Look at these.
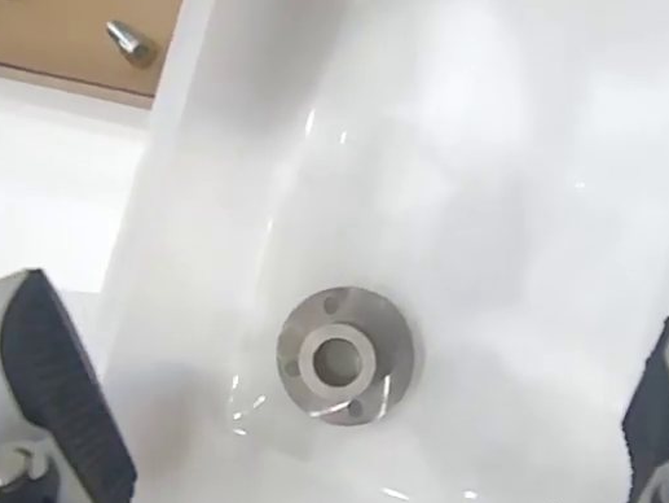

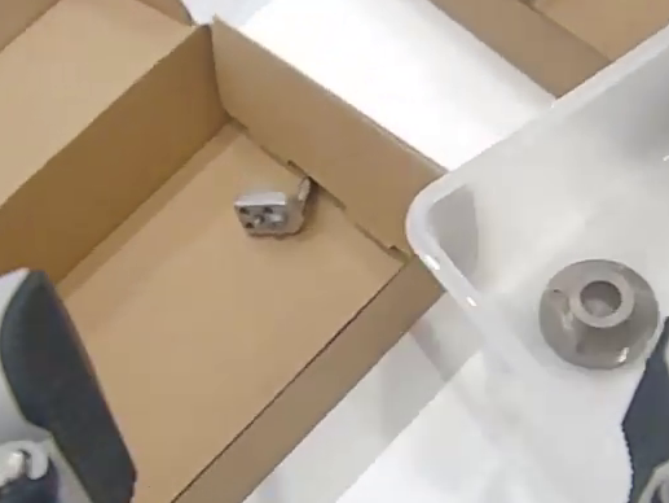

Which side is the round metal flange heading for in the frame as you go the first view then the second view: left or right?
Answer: Right.
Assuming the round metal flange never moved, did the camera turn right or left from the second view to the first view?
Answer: Right.
